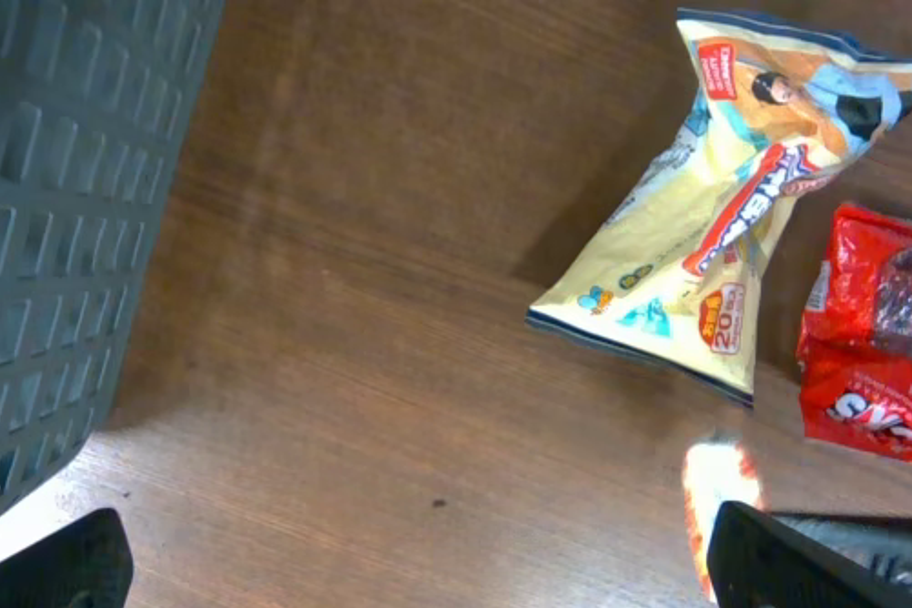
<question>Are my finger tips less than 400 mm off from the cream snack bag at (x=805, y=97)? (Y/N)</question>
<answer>Y.</answer>
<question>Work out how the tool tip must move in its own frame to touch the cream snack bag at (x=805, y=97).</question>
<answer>Right: 173 mm, then up: 50 mm, then forward: 214 mm.</answer>
